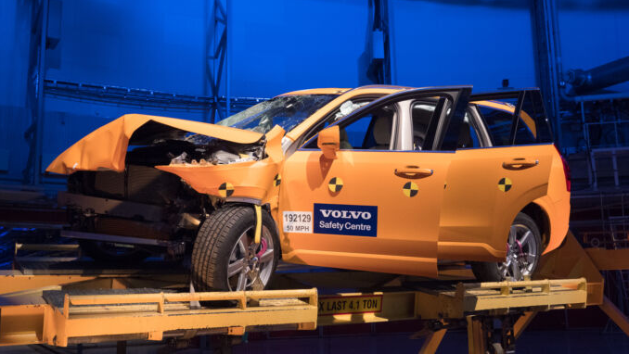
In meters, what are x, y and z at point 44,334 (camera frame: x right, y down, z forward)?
(-1.34, 0.78, 2.88)

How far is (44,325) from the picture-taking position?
2.90 meters

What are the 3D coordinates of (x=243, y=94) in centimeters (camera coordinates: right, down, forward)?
(-186, -217, 1519)

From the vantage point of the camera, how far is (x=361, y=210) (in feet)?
12.6

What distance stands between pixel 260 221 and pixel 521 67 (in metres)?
14.6

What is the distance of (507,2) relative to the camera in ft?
54.8

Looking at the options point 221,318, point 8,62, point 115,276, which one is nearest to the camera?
point 221,318

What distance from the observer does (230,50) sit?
14.9m

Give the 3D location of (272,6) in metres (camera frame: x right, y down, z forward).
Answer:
(-1.14, -4.59, 15.63)

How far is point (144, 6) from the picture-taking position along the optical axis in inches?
572

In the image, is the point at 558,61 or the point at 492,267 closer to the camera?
the point at 492,267

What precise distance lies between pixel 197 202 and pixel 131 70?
11271mm

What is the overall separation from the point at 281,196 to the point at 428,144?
117 cm

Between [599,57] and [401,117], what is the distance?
14.6 m

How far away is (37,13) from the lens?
1324 centimetres

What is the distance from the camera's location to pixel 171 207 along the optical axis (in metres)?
4.10

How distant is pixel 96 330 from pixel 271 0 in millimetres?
14077

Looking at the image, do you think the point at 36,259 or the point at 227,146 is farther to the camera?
the point at 36,259

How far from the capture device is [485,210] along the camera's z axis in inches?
161

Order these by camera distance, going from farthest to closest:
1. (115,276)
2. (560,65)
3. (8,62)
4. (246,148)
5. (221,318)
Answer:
(560,65) → (8,62) → (115,276) → (246,148) → (221,318)

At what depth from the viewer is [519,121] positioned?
4805 millimetres

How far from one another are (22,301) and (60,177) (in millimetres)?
10742

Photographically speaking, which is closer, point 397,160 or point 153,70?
point 397,160
